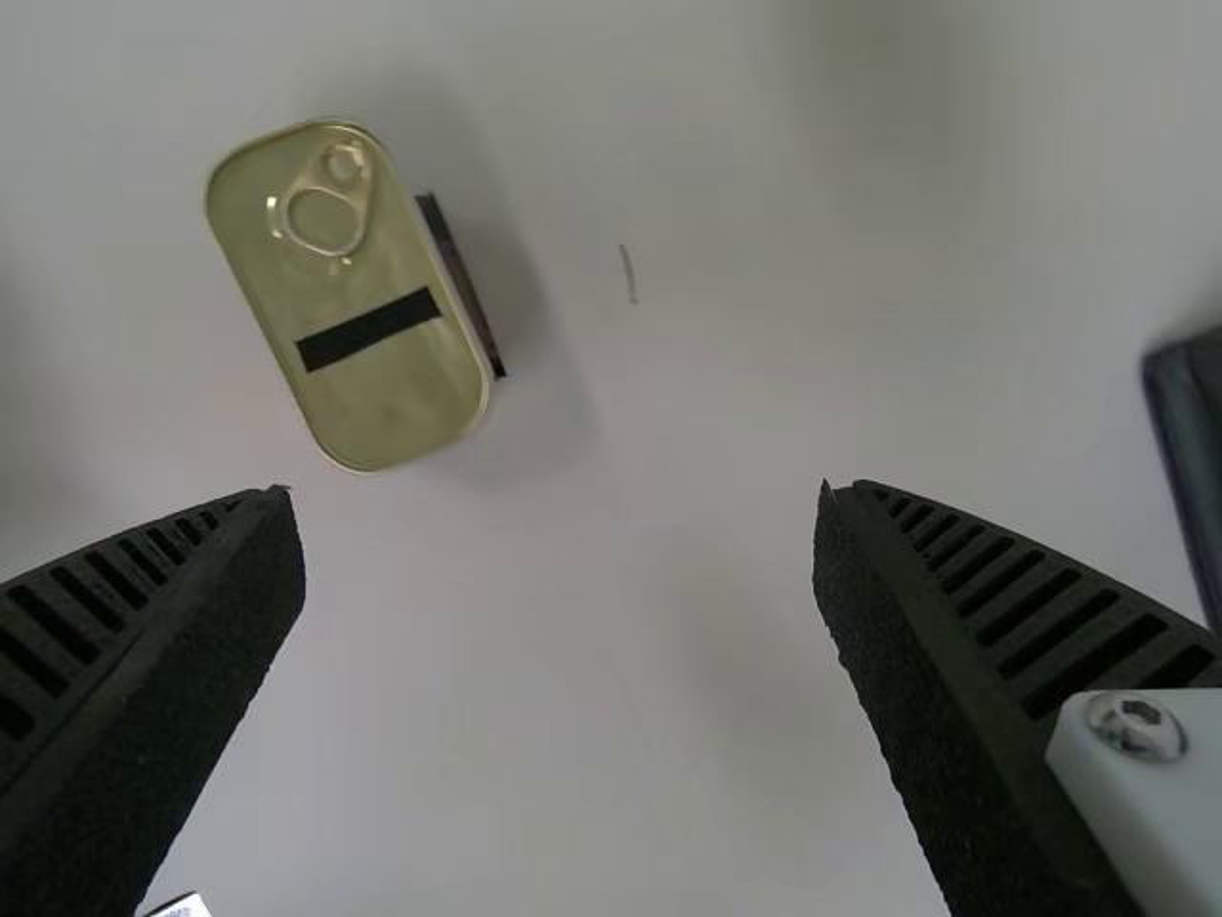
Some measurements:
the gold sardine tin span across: 2.2 inches
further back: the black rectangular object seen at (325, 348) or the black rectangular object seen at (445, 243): the black rectangular object seen at (445, 243)
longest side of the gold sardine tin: 3.9 inches
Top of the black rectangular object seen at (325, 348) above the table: 1.9 inches
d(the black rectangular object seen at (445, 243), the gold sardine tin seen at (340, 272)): 2.2 inches
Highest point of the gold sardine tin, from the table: 2.0 inches
